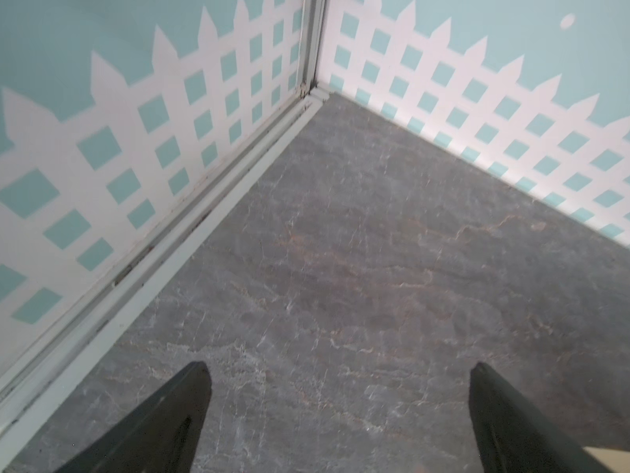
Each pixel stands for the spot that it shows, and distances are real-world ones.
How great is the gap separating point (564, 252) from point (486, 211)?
0.458 feet

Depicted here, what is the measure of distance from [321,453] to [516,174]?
1.769 feet

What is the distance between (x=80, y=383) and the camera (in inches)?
9.62

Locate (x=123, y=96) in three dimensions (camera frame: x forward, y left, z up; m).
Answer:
(0.250, 0.171, 0.118)

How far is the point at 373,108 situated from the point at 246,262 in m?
0.402

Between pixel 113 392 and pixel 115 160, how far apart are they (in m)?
0.197

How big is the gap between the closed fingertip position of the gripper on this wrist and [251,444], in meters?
0.195

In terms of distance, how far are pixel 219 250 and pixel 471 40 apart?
0.463 meters

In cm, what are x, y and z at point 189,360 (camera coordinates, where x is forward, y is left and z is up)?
(26.2, 11.5, -10.8)

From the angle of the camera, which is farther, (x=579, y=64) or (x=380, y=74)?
(x=380, y=74)

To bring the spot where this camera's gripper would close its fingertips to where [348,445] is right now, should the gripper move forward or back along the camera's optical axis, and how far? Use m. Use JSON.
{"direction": "forward", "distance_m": 0.150}

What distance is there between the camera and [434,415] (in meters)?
0.266

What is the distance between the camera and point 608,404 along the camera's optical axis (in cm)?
29.4

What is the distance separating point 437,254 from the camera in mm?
359

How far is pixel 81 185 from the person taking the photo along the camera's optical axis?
0.257 m

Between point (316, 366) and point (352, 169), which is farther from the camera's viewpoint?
point (352, 169)

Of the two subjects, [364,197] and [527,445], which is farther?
[364,197]

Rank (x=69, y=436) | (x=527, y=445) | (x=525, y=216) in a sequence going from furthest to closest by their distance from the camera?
(x=525, y=216), (x=69, y=436), (x=527, y=445)

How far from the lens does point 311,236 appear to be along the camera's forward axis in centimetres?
34.3

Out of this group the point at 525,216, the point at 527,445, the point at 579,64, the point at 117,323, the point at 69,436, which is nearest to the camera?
the point at 527,445

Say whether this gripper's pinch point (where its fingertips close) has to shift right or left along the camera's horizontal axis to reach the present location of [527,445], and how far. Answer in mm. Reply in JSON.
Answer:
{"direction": "right", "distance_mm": 46}

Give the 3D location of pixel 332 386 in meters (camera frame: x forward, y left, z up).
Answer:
(0.266, -0.019, -0.139)

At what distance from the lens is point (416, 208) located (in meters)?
0.393

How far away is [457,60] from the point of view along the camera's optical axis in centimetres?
40.4

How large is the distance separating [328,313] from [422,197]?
0.233 metres

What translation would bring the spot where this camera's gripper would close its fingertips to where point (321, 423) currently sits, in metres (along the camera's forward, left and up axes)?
(0.156, 0.000, -0.114)

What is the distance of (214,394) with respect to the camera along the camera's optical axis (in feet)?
0.825
